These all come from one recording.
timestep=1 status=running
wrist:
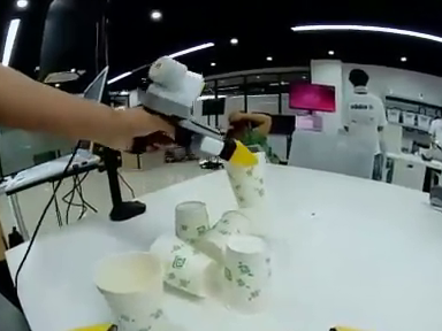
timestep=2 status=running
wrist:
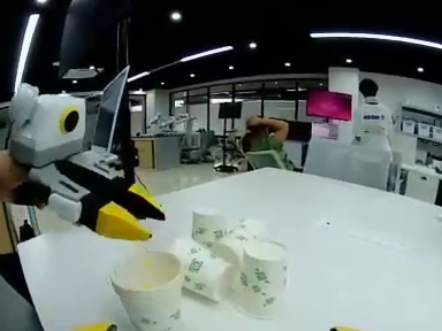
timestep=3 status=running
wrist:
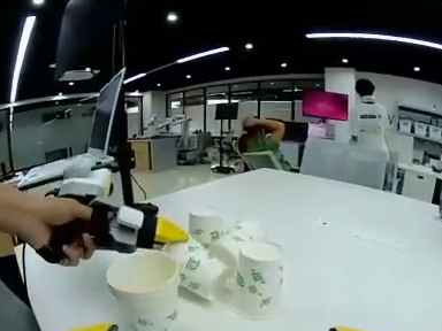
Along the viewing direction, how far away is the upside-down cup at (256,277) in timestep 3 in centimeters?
The upside-down cup at (256,277) in timestep 3 sits 25.3cm from the camera.
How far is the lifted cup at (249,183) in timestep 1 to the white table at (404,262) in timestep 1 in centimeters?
Measured in 3D, the distance from the lifted cup at (249,183) in timestep 1 to the white table at (404,262) in timestep 1 is 33.5cm.
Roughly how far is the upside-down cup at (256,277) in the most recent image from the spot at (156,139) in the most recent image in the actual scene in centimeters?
Measured in 3D, the distance from the upside-down cup at (256,277) in the most recent image to the spot at (156,139) in the most recent image is 495.0cm.
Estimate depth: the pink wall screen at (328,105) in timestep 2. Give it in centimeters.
The camera is separated from the pink wall screen at (328,105) in timestep 2 by 285.8cm.
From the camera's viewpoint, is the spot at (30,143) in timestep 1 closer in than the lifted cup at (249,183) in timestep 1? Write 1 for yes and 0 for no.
0
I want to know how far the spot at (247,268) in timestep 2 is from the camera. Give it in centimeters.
From the lens, the spot at (247,268) in timestep 2 is about 26.3cm away.
